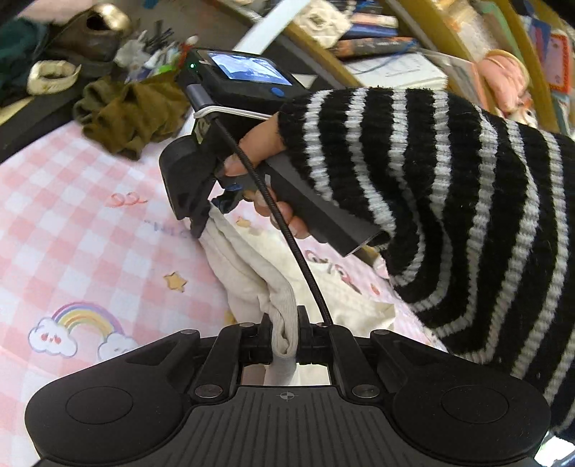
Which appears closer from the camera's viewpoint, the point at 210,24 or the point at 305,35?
the point at 305,35

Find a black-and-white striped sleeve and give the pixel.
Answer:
(449, 198)

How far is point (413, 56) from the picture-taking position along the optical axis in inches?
18.43

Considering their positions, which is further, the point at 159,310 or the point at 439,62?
the point at 439,62

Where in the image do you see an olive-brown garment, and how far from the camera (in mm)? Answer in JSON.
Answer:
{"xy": [132, 115], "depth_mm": 307}

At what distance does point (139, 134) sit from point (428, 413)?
1.442 feet

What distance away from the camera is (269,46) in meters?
0.492

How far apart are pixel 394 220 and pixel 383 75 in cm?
50.4

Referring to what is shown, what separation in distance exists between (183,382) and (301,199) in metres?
0.117

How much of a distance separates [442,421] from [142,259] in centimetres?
28.2

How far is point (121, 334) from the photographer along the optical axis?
0.185 metres

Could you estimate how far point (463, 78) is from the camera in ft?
1.506

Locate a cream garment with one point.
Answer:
(248, 272)

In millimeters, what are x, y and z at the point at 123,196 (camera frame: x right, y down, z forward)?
(-208, -65, 287)

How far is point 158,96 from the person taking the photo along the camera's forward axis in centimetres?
33.7

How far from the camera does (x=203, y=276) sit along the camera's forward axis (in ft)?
0.990

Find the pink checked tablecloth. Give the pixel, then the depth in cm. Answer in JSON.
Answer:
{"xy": [72, 234], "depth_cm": 20.2}

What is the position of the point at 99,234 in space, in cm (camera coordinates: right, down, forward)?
(-19.6, -1.4, 22.8)

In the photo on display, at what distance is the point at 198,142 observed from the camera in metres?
0.172

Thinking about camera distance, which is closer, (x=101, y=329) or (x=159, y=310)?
(x=101, y=329)

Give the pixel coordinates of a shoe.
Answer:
(90,32)

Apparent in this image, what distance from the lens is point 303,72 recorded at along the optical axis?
51.8 cm
